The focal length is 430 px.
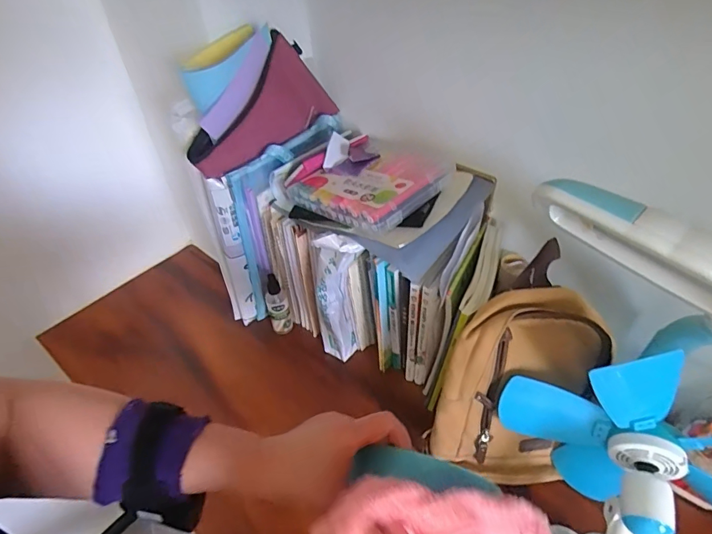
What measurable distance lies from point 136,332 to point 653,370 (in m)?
0.861

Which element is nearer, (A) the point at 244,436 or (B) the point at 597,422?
(A) the point at 244,436

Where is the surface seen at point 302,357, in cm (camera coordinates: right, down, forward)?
(-9.9, 16.8, 79.3)

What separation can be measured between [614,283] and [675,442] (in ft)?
0.748

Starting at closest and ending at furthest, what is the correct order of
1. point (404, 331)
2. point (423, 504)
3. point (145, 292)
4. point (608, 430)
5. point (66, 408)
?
point (423, 504) → point (66, 408) → point (608, 430) → point (404, 331) → point (145, 292)

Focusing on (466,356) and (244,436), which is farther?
(466,356)

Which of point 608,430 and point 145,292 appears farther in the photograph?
point 145,292

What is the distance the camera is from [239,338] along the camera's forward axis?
84.8cm

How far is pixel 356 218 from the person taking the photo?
57.0 cm

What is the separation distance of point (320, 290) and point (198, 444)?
0.339 metres

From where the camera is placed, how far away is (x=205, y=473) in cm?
35.1

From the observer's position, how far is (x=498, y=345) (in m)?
0.516

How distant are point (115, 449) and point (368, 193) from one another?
0.404m

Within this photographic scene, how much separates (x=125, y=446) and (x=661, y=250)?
1.519ft

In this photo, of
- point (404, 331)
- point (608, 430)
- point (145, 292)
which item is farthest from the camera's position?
point (145, 292)

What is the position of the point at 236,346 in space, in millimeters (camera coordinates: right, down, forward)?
(-232, 155, 830)

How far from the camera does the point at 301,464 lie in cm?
35.5

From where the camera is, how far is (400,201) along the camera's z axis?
56.5 cm

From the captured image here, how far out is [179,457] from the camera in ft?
1.168

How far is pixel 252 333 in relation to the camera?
855mm

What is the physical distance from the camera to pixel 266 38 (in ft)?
1.897

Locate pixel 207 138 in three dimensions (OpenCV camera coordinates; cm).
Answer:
(-20.5, -17.8, 59.3)

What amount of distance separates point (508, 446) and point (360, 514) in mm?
403
